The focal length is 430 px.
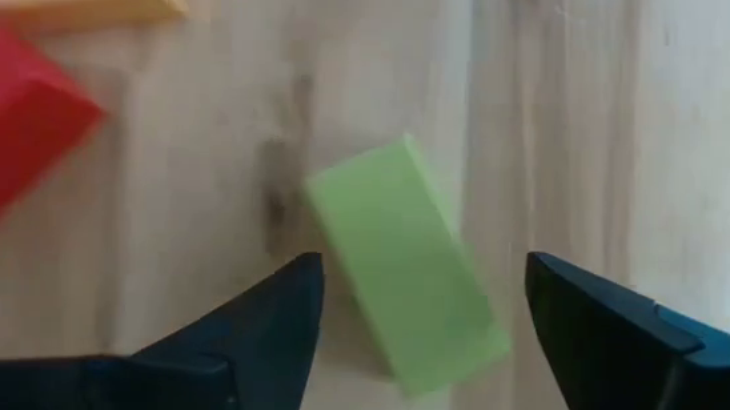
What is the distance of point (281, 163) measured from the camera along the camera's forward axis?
0.119 m

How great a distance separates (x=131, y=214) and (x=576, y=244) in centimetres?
12.3

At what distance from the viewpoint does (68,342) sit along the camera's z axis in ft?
0.374

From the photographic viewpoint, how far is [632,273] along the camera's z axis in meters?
0.124

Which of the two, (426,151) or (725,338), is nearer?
(725,338)

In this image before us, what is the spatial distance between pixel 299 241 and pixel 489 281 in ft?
0.178

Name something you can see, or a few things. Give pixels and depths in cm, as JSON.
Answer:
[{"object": "green block", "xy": [405, 264], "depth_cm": 10.6}]

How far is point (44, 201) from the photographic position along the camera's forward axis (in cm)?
11.5

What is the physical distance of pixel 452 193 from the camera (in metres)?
0.122

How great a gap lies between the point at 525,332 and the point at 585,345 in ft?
0.147

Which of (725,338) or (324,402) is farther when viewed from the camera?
(324,402)

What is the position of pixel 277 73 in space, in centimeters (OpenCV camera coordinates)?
(-2.4, -3.6, 12.1)

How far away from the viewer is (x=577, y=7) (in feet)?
0.418

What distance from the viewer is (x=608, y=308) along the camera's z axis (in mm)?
71

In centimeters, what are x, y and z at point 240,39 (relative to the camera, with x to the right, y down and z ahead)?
(-3.4, -4.6, 12.0)

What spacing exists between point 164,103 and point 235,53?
0.076ft

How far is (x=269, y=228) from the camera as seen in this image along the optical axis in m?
0.119
